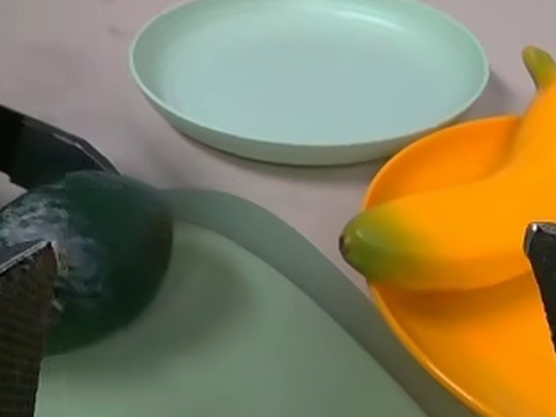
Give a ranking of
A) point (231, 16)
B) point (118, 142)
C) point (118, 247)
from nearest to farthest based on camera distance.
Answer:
point (118, 247), point (118, 142), point (231, 16)

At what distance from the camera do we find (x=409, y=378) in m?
0.235

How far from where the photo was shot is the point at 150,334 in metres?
0.244

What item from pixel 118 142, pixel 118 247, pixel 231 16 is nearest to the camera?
pixel 118 247

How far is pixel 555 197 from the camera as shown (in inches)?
10.39

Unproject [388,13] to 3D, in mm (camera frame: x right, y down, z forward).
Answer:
(68, -122, 443)

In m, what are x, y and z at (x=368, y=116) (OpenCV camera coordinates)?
(0.045, -0.047, 0.361)

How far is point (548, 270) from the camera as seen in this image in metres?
0.100

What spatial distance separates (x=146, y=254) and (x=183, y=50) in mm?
219

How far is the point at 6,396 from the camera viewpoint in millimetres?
79

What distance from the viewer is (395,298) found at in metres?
0.254

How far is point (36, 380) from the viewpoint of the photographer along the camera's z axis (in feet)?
0.297

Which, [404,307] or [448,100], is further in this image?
[448,100]

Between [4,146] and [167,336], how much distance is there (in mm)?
100

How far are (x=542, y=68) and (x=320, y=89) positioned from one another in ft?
0.366

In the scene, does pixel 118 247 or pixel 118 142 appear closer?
pixel 118 247

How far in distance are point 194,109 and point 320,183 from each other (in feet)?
0.286

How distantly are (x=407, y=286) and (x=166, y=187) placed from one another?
12.4 centimetres

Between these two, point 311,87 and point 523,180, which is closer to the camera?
point 523,180

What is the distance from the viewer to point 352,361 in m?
0.239

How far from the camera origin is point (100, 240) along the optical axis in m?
0.217

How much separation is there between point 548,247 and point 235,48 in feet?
1.123

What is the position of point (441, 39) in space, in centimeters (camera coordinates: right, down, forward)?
(9.4, -9.8, 41.5)
